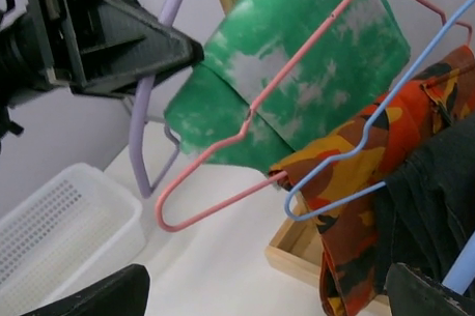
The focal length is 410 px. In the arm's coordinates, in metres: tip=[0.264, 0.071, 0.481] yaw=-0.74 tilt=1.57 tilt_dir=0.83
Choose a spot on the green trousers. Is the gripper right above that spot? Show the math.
Green trousers: at (331, 68)
Spot straight below the gripper: below the picture
Gap right in the picture ≈ 0.038 m
Gap up in the picture ≈ 0.267 m
Picture right, in the arm's axes = (cos(yaw), sin(yaw)) = (cos(-0.74), sin(-0.74)) = (0.738, -0.674)
Picture up, in the arm's axes = (-sin(yaw), cos(yaw)) = (0.674, 0.738)
Move = gap right × picture right + gap up × picture up = 0.038 × (0.738, -0.674) + 0.267 × (0.674, 0.738) = (0.208, 0.171) m
New position = tip + move = (0.264, 0.071) + (0.208, 0.171) = (0.472, 0.242) m
Length of the move = √(0.208² + 0.171²) = 0.269 m
Lined up (within 0.02 m)? 0.269 ≥ 0.02, so no
